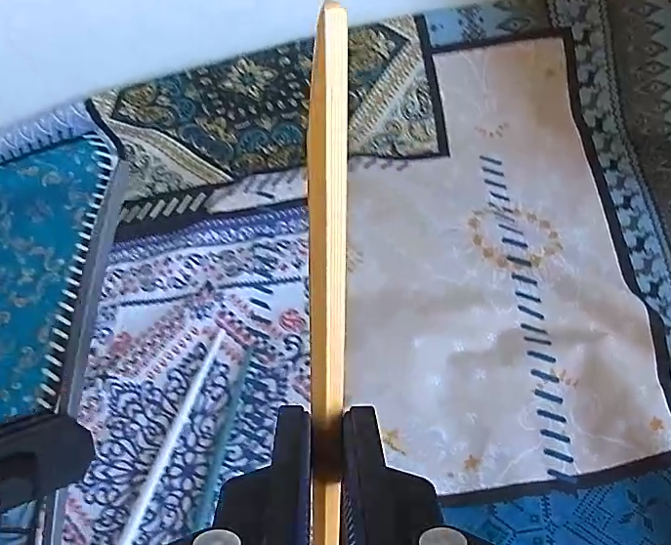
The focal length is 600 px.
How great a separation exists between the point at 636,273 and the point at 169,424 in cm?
26.5

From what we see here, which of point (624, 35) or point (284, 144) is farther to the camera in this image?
point (284, 144)

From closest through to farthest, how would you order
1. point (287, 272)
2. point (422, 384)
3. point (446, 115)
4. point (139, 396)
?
1. point (422, 384)
2. point (139, 396)
3. point (287, 272)
4. point (446, 115)

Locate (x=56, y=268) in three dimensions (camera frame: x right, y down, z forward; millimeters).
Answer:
(-197, -3, 394)

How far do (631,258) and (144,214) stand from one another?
315 millimetres

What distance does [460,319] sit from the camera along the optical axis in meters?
0.305

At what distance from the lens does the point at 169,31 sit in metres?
0.374

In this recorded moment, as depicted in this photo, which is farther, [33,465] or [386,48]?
[386,48]

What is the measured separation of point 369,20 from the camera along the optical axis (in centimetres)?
37.1

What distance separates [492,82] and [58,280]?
325 millimetres

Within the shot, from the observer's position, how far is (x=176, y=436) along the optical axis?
29.9 centimetres

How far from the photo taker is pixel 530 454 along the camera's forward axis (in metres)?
0.259

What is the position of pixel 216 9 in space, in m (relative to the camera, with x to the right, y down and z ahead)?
(-0.077, -0.172, 0.363)

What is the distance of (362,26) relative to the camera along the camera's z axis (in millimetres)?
370

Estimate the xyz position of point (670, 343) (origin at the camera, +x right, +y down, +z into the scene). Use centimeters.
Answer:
(16.6, 3.4, 26.4)

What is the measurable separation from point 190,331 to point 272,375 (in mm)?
60

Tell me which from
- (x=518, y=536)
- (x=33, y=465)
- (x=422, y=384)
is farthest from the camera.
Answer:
(x=422, y=384)

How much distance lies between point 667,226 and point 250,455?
0.873 feet

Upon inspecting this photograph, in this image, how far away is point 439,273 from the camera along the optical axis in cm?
32.3

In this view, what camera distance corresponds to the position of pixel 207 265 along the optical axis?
367 mm

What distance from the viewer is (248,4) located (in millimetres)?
360

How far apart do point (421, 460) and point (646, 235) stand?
0.182 meters
